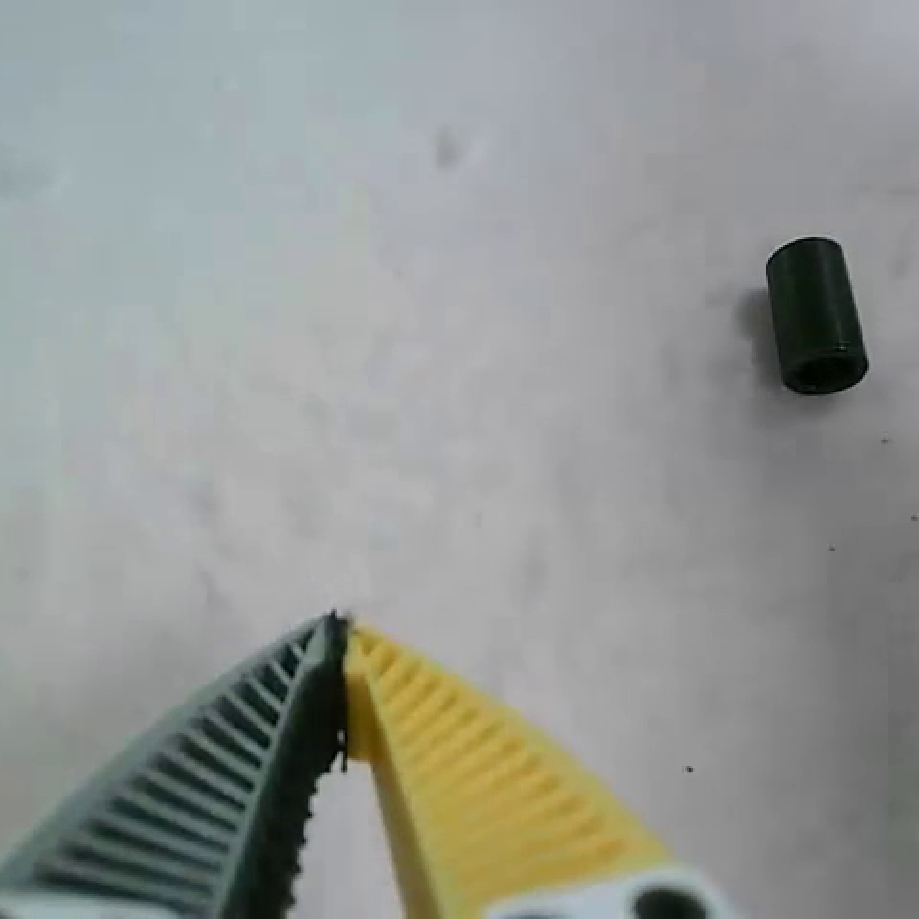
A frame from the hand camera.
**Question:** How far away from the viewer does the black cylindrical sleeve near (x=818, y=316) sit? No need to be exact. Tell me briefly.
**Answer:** The camera is separated from the black cylindrical sleeve near (x=818, y=316) by 8 inches.

